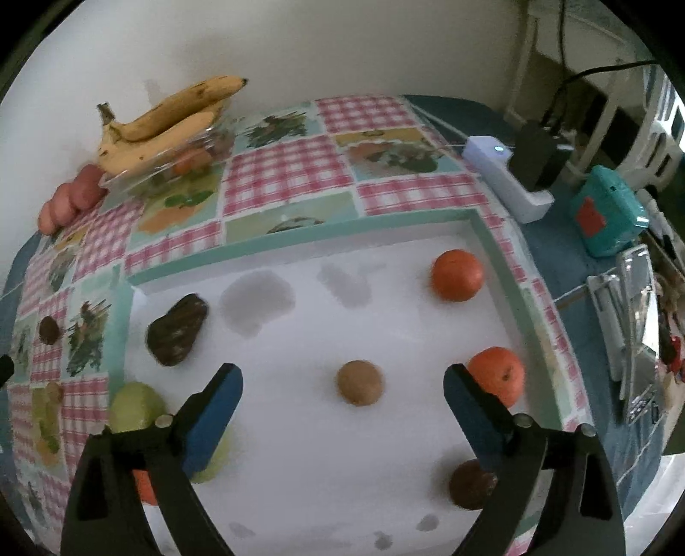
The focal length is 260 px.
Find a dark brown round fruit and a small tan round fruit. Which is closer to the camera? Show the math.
Dark brown round fruit: at (472, 485), depth ≈ 10.1 cm
Small tan round fruit: at (360, 379), depth ≈ 13.7 cm
Depths: 10.1 < 13.7
Closer: dark brown round fruit
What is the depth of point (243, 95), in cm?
30.3
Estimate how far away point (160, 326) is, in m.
0.14
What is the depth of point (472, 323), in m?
0.17
